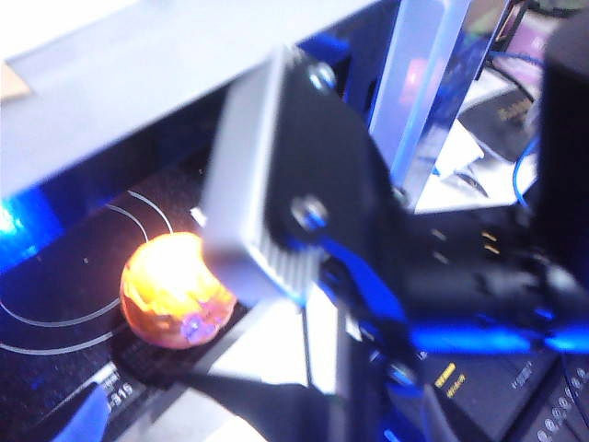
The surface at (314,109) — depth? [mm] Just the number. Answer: 113
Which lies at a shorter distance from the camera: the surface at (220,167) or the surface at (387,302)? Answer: surface at (220,167)
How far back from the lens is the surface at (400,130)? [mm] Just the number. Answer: 280
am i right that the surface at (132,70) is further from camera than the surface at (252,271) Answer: yes
